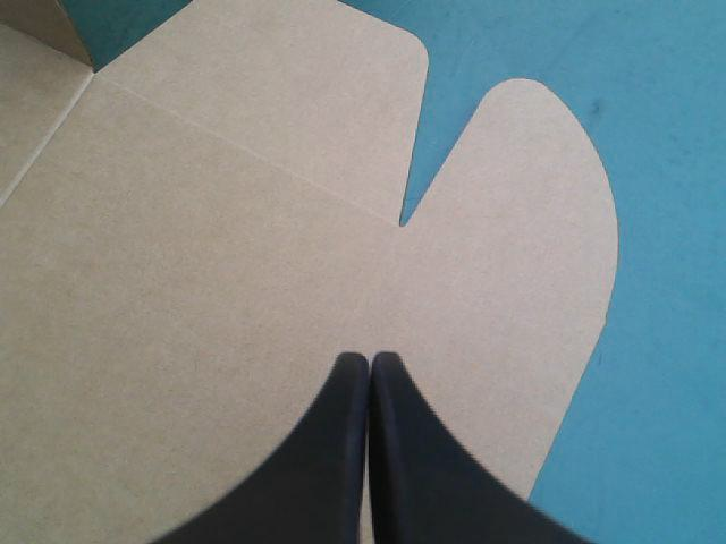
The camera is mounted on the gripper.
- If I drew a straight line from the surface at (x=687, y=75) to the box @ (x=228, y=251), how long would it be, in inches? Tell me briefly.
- They're about 9.6 in apart.
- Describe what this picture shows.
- A close view from above of flat brown cardboard with rounded flaps and fold lines lying on a blue surface, with two dark gripper fingers at the bottom edge.
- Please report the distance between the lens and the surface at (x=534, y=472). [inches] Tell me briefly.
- It's about 9.3 in away.
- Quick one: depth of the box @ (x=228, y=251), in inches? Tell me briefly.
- 10.5 in.
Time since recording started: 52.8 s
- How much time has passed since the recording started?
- 52.8 seconds
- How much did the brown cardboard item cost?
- The photo doesn't show its price, so I can't tell.
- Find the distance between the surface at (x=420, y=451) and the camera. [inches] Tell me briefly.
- I'd estimate 3.2 in.
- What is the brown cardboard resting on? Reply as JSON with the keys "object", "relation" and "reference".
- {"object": "brown cardboard", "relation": "on", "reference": "blue surface"}
